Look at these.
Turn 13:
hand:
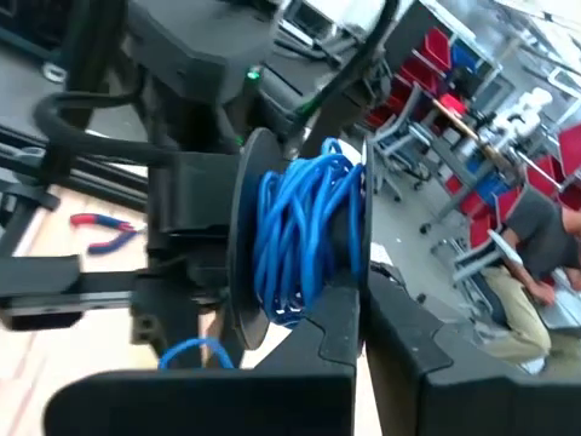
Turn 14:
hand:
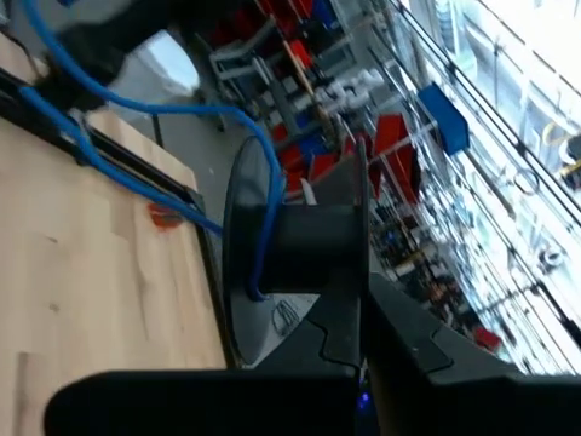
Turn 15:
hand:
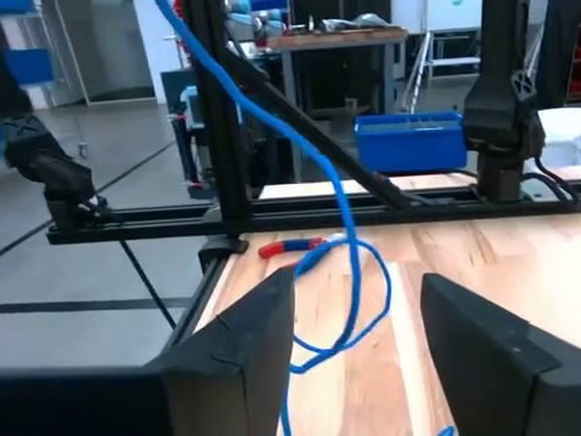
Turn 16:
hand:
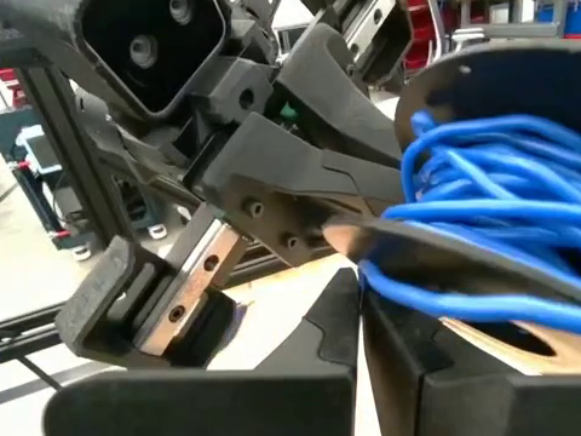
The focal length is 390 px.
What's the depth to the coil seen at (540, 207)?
0.06 m
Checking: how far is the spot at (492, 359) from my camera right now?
0.06 m
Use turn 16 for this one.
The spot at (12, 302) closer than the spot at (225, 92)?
No
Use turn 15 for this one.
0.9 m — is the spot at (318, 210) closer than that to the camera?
Yes
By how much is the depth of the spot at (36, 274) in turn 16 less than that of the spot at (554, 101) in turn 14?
1.31 m
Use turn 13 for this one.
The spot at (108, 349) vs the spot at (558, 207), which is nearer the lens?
The spot at (108, 349)
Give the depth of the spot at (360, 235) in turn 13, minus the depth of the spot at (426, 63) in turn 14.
-4.57 m
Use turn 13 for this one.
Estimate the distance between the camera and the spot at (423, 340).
0.07 m
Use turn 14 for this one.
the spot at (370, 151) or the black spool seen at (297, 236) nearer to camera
The black spool seen at (297, 236)
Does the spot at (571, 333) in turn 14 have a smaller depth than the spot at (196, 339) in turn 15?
No
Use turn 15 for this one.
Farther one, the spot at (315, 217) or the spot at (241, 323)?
The spot at (315, 217)
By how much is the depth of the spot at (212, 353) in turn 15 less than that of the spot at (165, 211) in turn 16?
2.43 m
